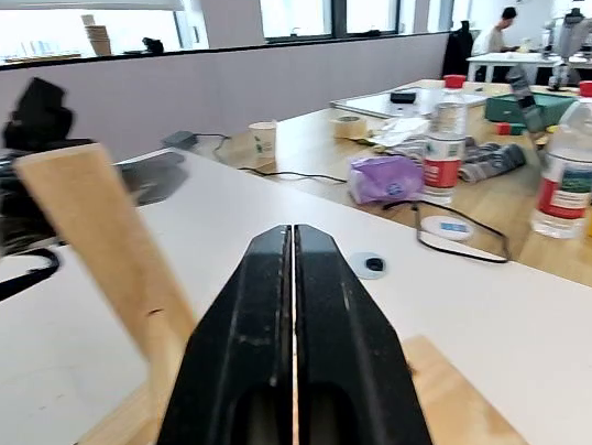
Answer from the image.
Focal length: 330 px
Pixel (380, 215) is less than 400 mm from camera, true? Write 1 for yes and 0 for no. 0
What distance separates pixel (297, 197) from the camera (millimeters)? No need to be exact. 627 mm
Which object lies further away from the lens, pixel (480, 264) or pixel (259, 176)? pixel (259, 176)
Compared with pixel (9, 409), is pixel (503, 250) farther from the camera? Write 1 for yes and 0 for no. 1
